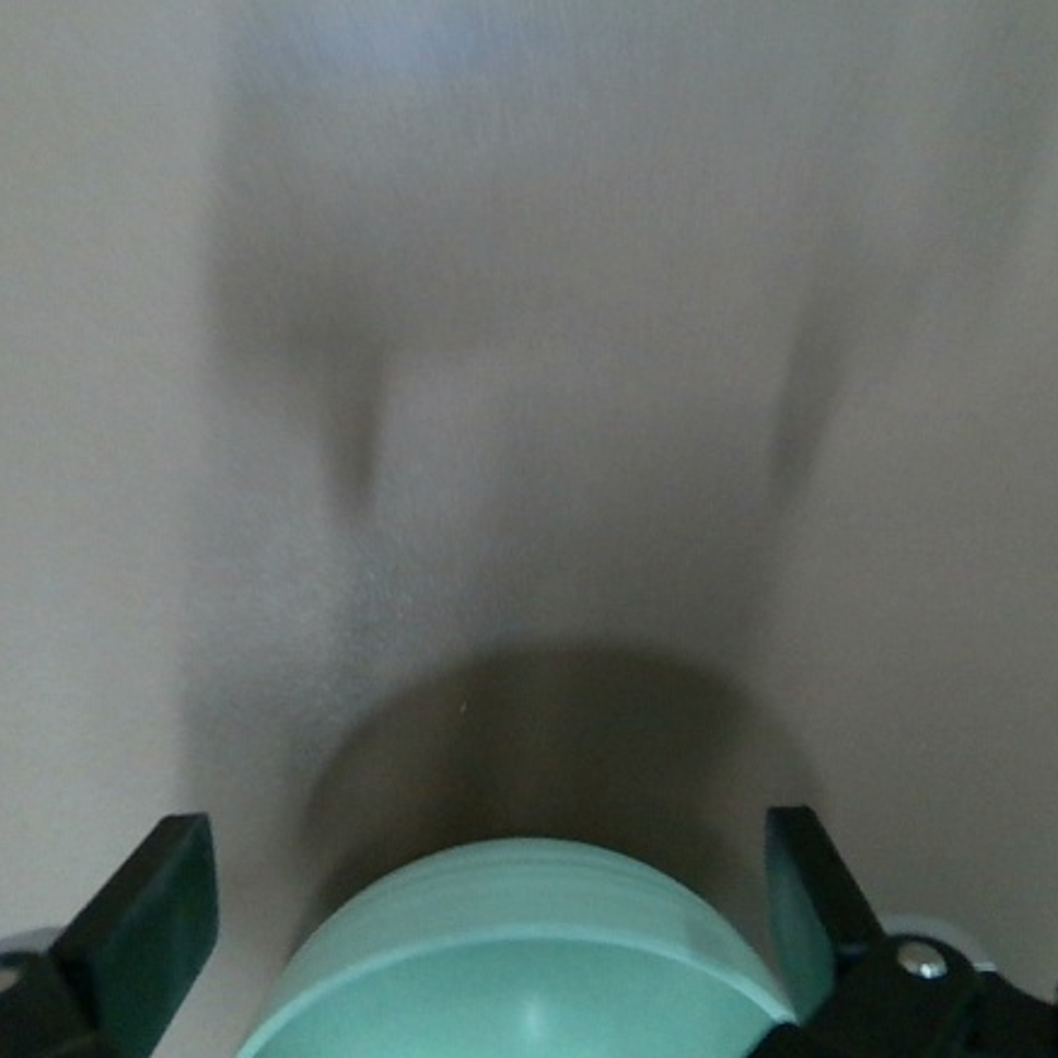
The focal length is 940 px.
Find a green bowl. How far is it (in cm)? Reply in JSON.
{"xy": [484, 972], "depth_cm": 22.6}
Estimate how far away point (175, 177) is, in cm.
17.8
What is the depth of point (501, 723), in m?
0.224
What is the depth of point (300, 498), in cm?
20.2
